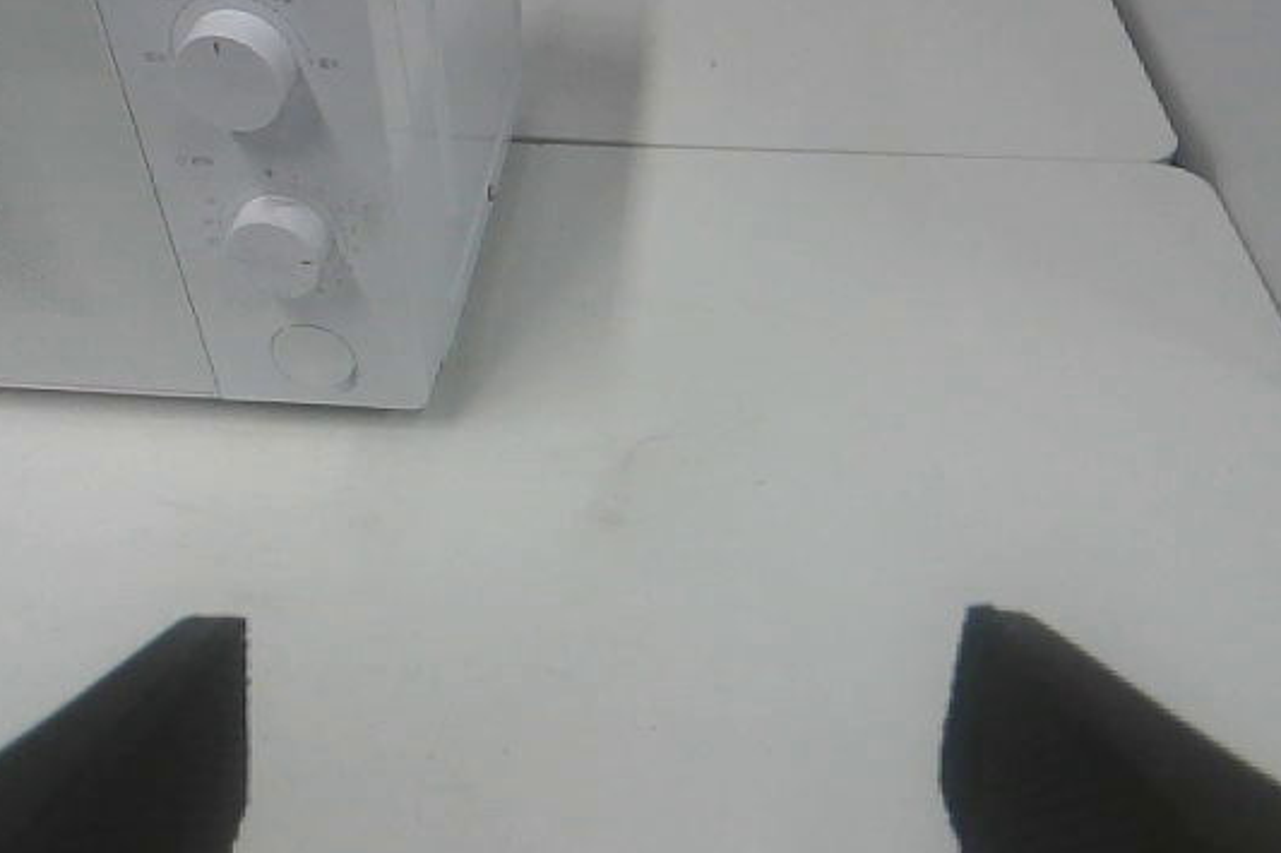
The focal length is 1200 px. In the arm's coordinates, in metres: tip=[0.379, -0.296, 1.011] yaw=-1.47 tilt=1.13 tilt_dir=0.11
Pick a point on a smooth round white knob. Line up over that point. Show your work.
Smooth round white knob: pixel (239, 70)
Where the gripper would land: below the picture
Gap right in the picture ≈ -0.115 m
Gap up in the picture ≈ 0.295 m
Picture right, in the arm's axes = (cos(yaw), sin(yaw)) = (cos(-1.47), sin(-1.47)) = (0.101, -0.995)
Picture up, in the arm's axes = (-sin(yaw), cos(yaw)) = (0.995, 0.101)
Move = gap right × picture right + gap up × picture up = -0.115 × (0.101, -0.995) + 0.295 × (0.995, 0.101) = (0.282, 0.144) m
Goal = tip + move = (0.379, -0.296) + (0.282, 0.144) = (0.661, -0.152) m
Length of the move = √(0.282² + 0.144²) = 0.317 m
Already lined up (within 0.02 m)? 0.317 ≥ 0.02, so no
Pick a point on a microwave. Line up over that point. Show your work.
Microwave: pixel (174, 109)
Where the gripper would land: below the picture
Gap right in the picture ≈ -0.147 m
Gap up in the picture ≈ 0.312 m
Picture right, in the arm's axes = (cos(yaw), sin(yaw)) = (cos(-1.47), sin(-1.47)) = (0.101, -0.995)
Picture up, in the arm's axes = (-sin(yaw), cos(yaw)) = (0.995, 0.101)
Move = gap right × picture right + gap up × picture up = -0.147 × (0.101, -0.995) + 0.312 × (0.995, 0.101) = (0.296, 0.178) m
Goal = tip + move = (0.379, -0.296) + (0.296, 0.178) = (0.675, -0.118) m
Length of the move = √(0.296² + 0.178²) = 0.345 m
Already lined up (within 0.02 m)? 0.345 ≥ 0.02, so no
